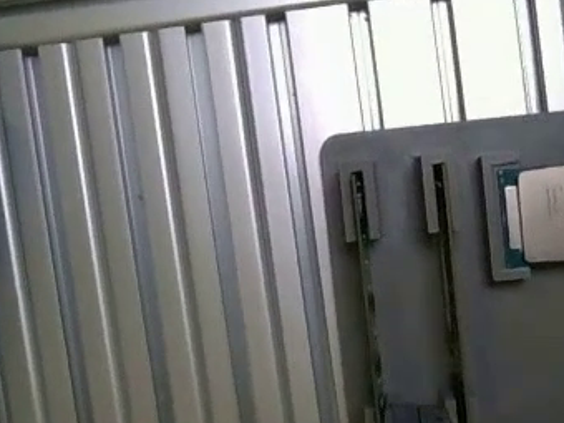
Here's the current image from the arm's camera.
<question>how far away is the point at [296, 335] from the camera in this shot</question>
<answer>From where the picture was taken, the point at [296, 335] is about 316 millimetres away.</answer>
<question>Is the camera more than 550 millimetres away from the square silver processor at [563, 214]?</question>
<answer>no</answer>
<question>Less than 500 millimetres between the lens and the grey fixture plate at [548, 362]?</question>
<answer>yes</answer>
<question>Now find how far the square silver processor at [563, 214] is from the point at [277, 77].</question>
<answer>The distance separating the point at [277, 77] and the square silver processor at [563, 214] is roughly 149 millimetres.</answer>
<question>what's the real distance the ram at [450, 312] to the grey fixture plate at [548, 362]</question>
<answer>The grey fixture plate at [548, 362] lies at a distance from the ram at [450, 312] of about 55 millimetres.</answer>
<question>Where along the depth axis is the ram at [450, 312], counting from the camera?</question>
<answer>The ram at [450, 312] lies at roughly 291 millimetres from the camera.</answer>
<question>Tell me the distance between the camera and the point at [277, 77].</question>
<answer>The point at [277, 77] is at a depth of 320 millimetres.</answer>
